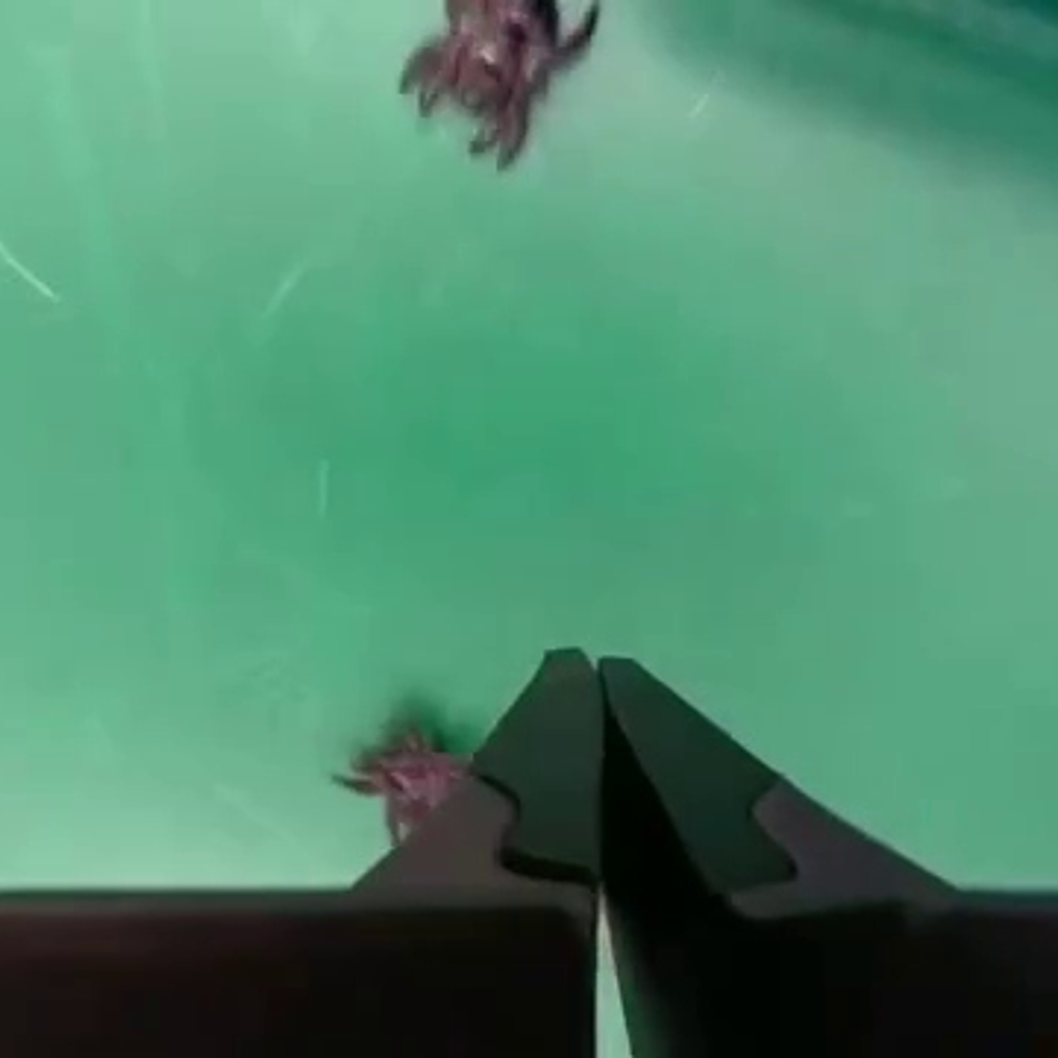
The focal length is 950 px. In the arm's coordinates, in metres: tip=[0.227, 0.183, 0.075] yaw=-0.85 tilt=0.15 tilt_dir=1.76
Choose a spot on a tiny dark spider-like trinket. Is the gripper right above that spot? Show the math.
Tiny dark spider-like trinket: pixel (404, 777)
Where the gripper would land: (615, 525)
Offset right in the picture ≈ -0.041 m
Offset up in the picture ≈ -0.052 m
Picture right, in the arm's axes = (cos(yaw), sin(yaw)) = (cos(-0.85), sin(-0.85)) = (0.660, -0.751)
Picture up, in the arm's axes = (-sin(yaw), cos(yaw)) = (0.751, 0.660)
Move = offset right × picture right + offset up × picture up = -0.041 × (0.660, -0.751) + (-0.052) × (0.751, 0.660) = (-0.066, -0.004) m
New position = tip + move = (0.227, 0.183) + (-0.066, -0.004) = (0.161, 0.179) m
Length of the move = √((-0.066)² + (-0.004)²) = 0.066 m
Lined up (within 0.02 m)? 0.066 ≥ 0.02, so no
